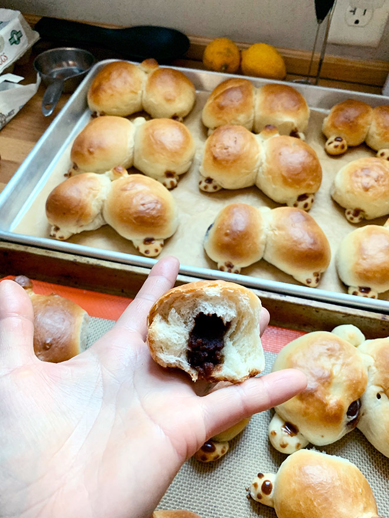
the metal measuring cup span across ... 6 cm.
